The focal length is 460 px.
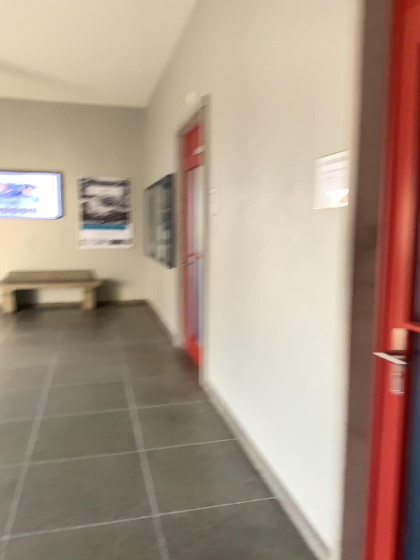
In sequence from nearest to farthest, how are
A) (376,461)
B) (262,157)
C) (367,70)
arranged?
(367,70)
(376,461)
(262,157)

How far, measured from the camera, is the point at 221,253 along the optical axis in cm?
360

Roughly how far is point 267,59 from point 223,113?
910 millimetres

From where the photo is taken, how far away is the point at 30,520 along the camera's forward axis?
7.32ft

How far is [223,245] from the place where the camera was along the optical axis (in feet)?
11.6

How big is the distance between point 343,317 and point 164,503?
1385 millimetres

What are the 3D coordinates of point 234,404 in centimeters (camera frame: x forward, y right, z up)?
(325, 16, -88)

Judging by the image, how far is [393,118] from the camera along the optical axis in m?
1.60

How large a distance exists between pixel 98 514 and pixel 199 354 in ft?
7.65

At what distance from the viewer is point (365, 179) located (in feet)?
5.40

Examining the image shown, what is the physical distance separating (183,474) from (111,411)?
105cm

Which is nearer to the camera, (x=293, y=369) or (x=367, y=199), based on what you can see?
(x=367, y=199)

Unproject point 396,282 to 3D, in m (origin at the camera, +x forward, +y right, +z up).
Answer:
(1.60, 0.64, -0.01)

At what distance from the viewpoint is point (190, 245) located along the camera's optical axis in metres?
4.82

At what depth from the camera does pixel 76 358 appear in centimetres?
472

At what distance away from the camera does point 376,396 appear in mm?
1718

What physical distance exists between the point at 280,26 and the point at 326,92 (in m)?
0.70

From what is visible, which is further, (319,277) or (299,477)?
(299,477)

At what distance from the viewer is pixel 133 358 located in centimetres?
474

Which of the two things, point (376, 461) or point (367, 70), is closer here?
point (367, 70)

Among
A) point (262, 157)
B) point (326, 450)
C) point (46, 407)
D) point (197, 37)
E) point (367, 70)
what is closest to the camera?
point (367, 70)

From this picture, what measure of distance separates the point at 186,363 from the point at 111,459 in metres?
1.90

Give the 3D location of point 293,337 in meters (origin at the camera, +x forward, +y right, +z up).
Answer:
(2.32, 0.41, -0.29)
